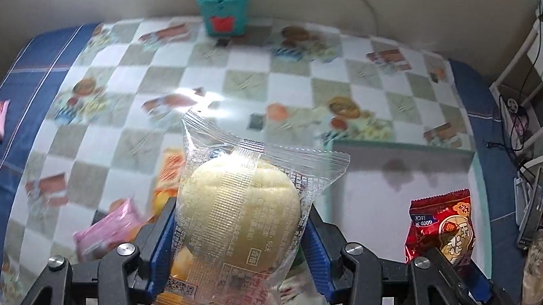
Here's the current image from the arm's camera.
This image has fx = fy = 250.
Q: After releasing the yellow bun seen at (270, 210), which way in the camera image should the wrist move to get to the red packet seen at (441, 221), left or right?
A: right
Q: Knock the red packet seen at (441, 221) into the yellow bun: which way does the yellow bun go on camera, right or left?
A: left
